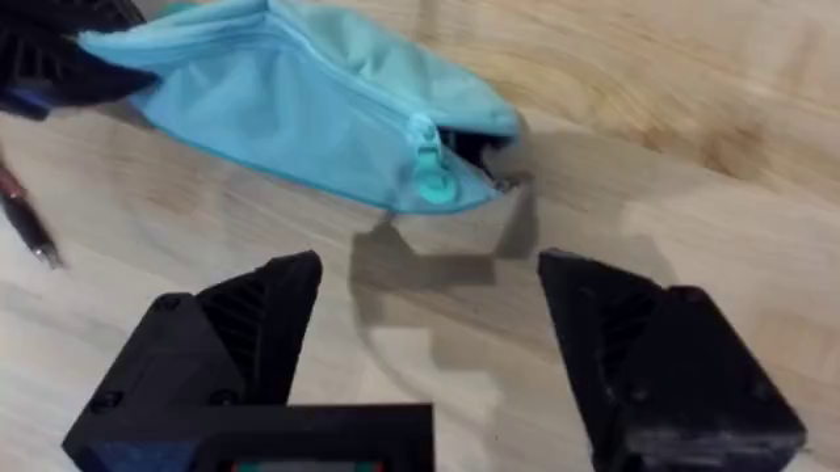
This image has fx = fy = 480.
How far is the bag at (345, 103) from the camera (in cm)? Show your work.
Actual size: about 17.3 cm
Opposite edges: (124, 31), (483, 148)
Size in the image = sqrt((483 - 124)^2 + (148 - 31)^2) = 378 px
Distance from the camera = focal length * actual size / size in the image = 480 * 17.3 / 378 = 22.0 cm
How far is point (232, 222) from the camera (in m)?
0.313
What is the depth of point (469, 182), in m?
0.230
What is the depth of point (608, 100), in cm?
27.5
